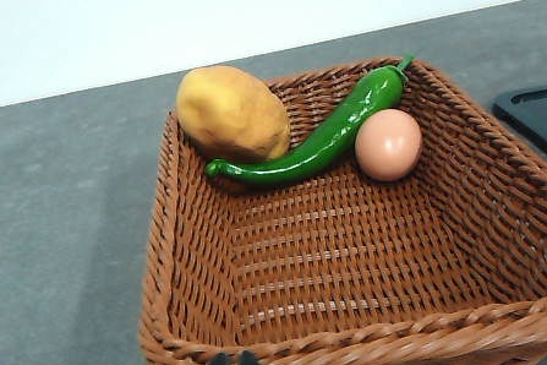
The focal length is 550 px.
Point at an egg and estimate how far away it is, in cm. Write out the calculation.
Position in the image: (387, 143)
Edges: (388, 109), (388, 181)
Apparent size = 181 - 109 = 72 px
Actual size ≈ 5.0 cm
Depth = focal length × actual size / apparent size = 550 × 5.0 / 72 = 38.2 cm
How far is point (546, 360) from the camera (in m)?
0.252
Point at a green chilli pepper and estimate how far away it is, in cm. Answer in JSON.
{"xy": [323, 137], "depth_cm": 39.0}
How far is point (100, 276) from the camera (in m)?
0.363
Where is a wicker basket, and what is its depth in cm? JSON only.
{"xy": [202, 309], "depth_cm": 27.0}
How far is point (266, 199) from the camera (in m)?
0.390
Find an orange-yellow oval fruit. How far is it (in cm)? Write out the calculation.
Position in the image: (231, 112)
Edges: (176, 113), (288, 113)
Apparent size = 288 - 176 = 112 px
Actual size ≈ 7.8 cm
Depth = focal length × actual size / apparent size = 550 × 7.8 / 112 = 38.3 cm
